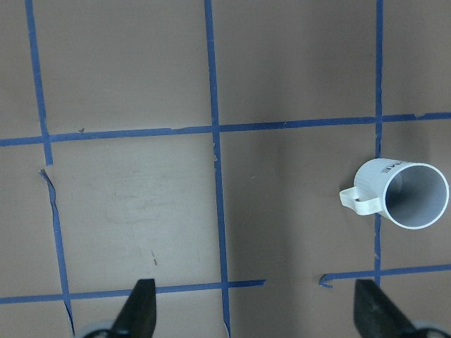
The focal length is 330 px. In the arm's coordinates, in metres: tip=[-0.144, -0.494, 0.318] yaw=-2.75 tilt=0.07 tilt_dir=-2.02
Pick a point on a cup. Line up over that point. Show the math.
Cup: at (407, 191)
Spot straight below the gripper: (226, 195)
Gap right in the image ~ 0.258 m
Gap up in the image ~ 0.002 m
Image right, in the arm's axes = (cos(yaw), sin(yaw)) = (cos(-2.75), sin(-2.75)) = (-0.924, -0.382)
Image up, in the arm's axes = (-sin(yaw), cos(yaw)) = (0.382, -0.924)
Move = gap right * image right + gap up * image up = 0.258 * (-0.924, -0.382) + 0.002 * (0.382, -0.924) = (-0.238, -0.100) m
New position = tip + move = (-0.144, -0.494) + (-0.238, -0.100) = (-0.382, -0.594) m
Distance to move = sqrt((-0.238)**2 + (-0.100)**2) = 0.258 m
Already lined up (within 0.02 m)? 0.258 >= 0.02, so no
